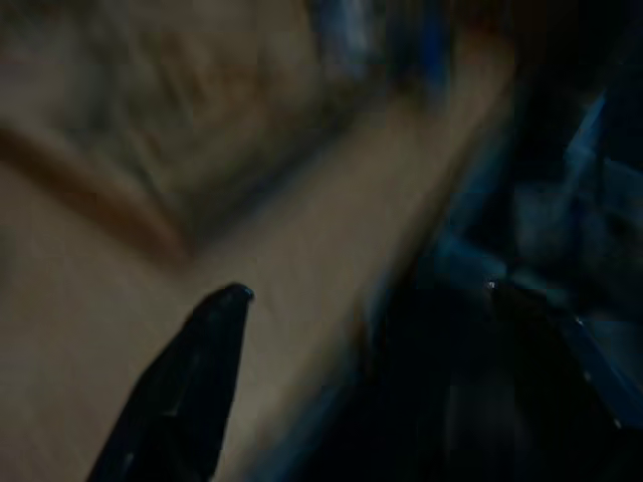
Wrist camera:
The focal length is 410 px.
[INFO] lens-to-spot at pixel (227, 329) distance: 9 cm
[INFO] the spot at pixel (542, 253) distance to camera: 89 cm
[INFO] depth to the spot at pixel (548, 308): 9 cm
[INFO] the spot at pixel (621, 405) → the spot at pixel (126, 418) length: 8 cm
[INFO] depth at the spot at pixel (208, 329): 8 cm
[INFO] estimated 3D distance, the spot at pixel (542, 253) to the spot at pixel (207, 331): 94 cm
